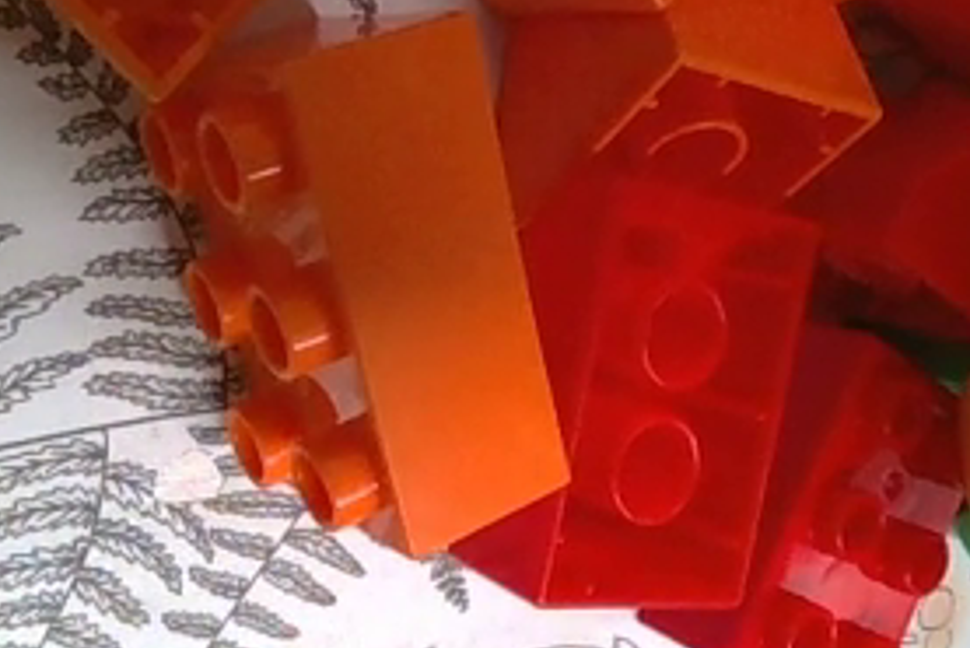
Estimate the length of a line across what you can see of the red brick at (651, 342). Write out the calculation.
Actual span ≈ 4.8 cm
Edges: (594, 609), (686, 184)
Apparent span = √((686 − 594)² + (609 − 184)²) = 435 px
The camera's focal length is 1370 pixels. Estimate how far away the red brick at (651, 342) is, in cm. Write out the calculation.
Distance = focal length × actual span ÷ apparent span = 1370 × 4.8 ÷ 435 = 15.1 cm
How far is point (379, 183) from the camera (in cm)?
12.0
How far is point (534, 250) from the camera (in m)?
0.153
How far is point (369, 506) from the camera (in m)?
0.129
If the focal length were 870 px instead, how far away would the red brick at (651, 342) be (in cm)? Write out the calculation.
Distance = focal length × actual span ÷ apparent span = 870 × 4.8 ÷ 435 = 9.6 cm
